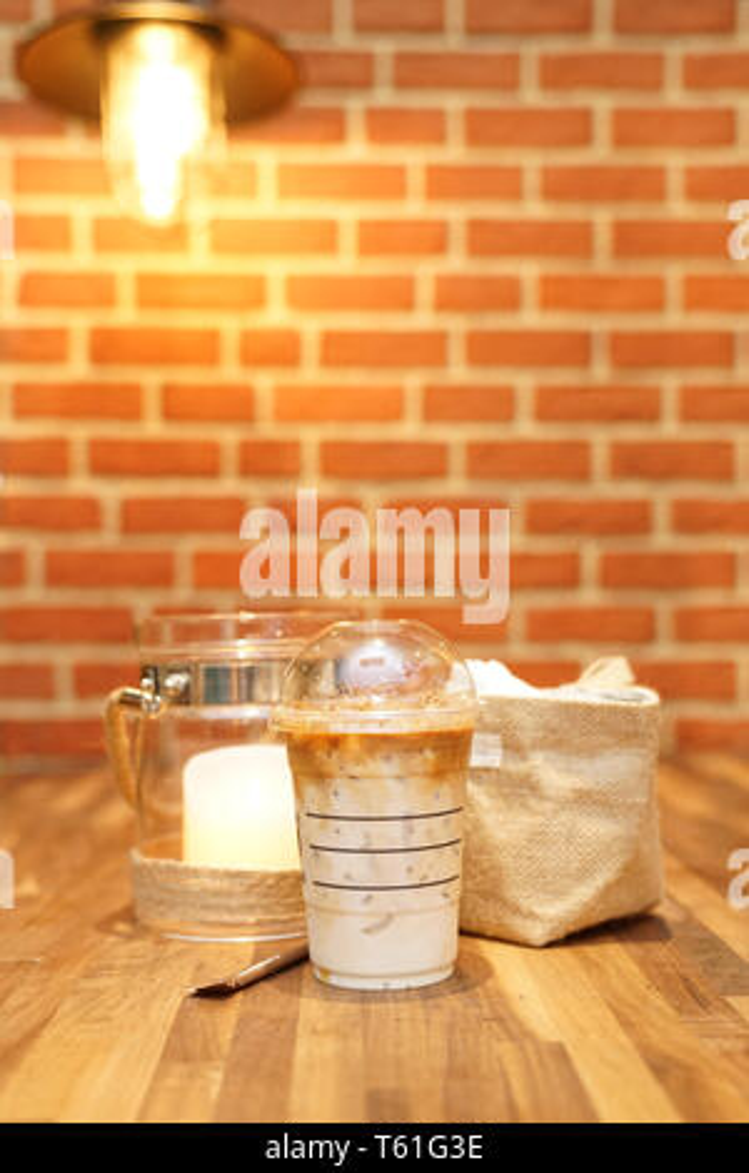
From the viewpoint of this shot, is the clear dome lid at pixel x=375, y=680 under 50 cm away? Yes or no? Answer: no
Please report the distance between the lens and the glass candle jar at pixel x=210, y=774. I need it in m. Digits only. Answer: 1.051
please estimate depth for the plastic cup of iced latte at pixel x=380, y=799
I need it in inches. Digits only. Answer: 36.7
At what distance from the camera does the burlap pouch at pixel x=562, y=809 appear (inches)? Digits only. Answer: 39.8
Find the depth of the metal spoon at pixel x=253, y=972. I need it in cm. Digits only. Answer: 94.9
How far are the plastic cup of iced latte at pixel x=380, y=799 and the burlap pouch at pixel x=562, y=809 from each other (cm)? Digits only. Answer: 12.5
